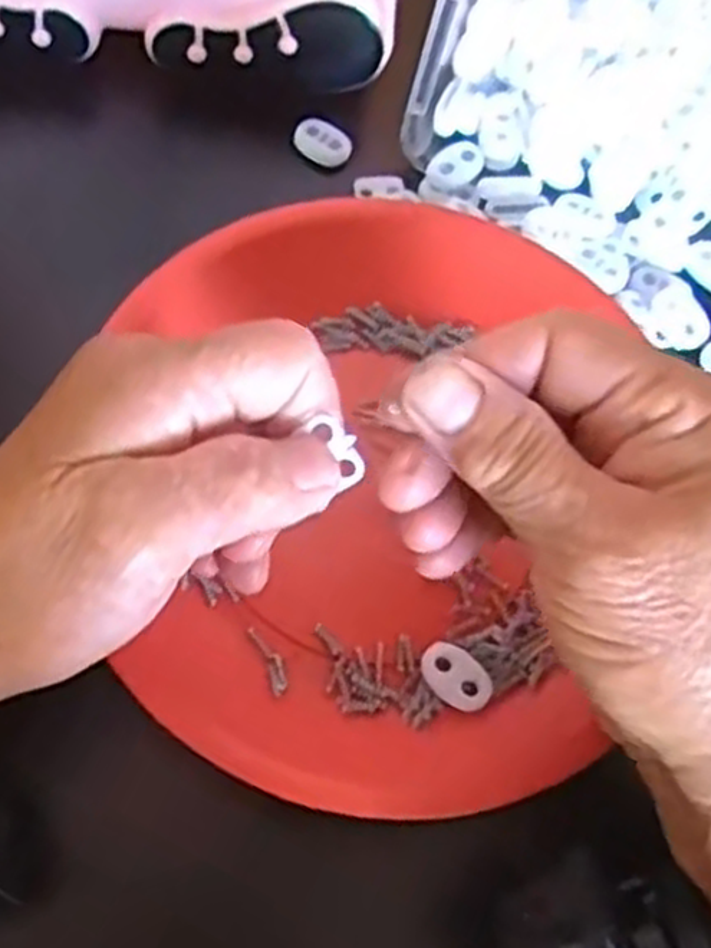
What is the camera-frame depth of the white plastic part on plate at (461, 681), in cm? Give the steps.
Opposite edges: (427, 648), (485, 706)
Physical span across the line of sight ≈ 2.5 cm
Span in the image = sqrt((485 - 427)^2 + (706 - 648)^2) = 82 px
Focal length ≈ 1000 px
Distance = focal length * physical span / span in the image = 1000 * 2.5 / 82 = 30.5 cm
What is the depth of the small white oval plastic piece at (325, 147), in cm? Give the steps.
Opposite edges: (295, 127), (349, 159)
Physical span across the line of sight ≈ 2.4 cm
Span in the image = sqrt((349 - 295)^2 + (159 - 127)^2) = 63 px
Distance = focal length * physical span / span in the image = 1000 * 2.4 / 63 = 38.1 cm
